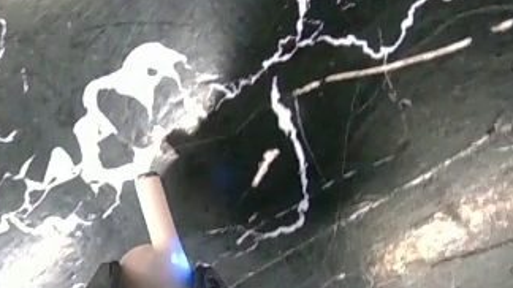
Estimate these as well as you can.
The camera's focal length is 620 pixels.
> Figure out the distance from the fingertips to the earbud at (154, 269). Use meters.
0.007 m.
